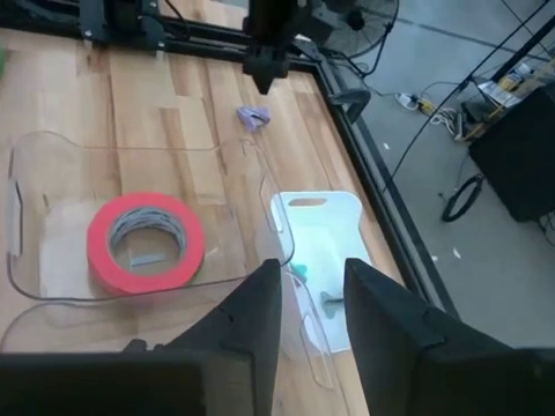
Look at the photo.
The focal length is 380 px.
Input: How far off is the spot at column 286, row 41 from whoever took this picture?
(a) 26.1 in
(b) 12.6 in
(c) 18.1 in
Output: c
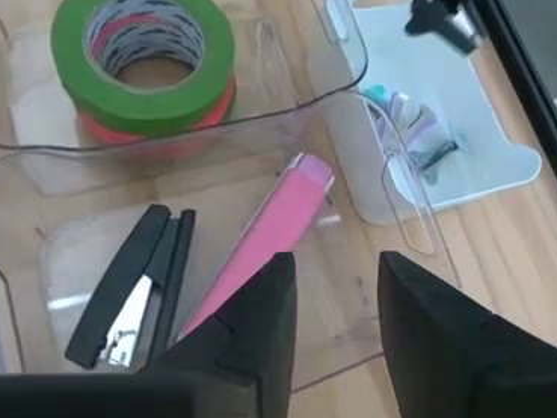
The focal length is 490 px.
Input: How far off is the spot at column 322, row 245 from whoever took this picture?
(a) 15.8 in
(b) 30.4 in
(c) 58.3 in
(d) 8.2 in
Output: a
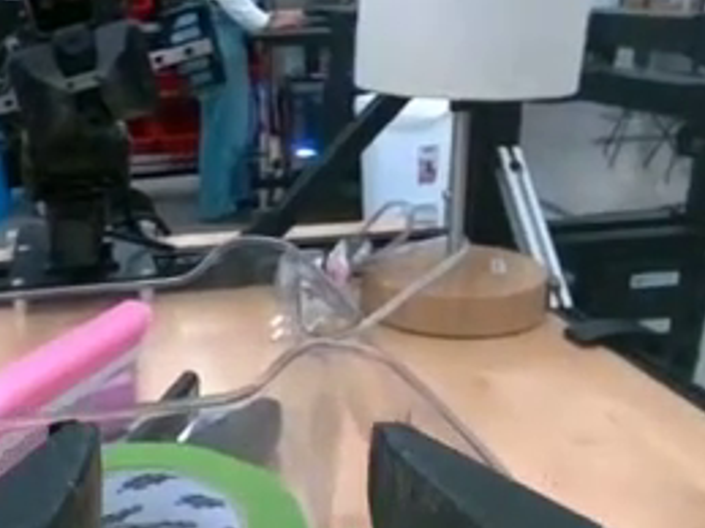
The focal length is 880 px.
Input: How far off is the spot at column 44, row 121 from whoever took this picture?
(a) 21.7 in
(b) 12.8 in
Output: a
